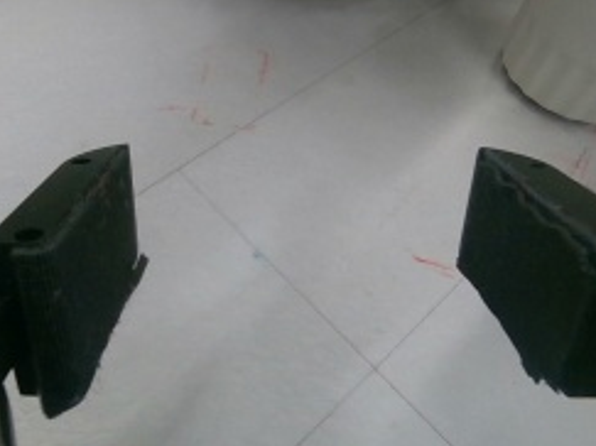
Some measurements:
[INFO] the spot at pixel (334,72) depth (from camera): 220 millimeters
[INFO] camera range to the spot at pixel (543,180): 96 millimeters
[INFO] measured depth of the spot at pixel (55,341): 76 millimeters
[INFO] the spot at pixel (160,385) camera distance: 145 millimeters
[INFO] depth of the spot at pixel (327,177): 191 millimeters
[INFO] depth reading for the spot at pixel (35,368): 77 millimeters
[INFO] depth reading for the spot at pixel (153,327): 153 millimeters
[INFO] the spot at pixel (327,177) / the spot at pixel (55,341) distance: 129 millimeters
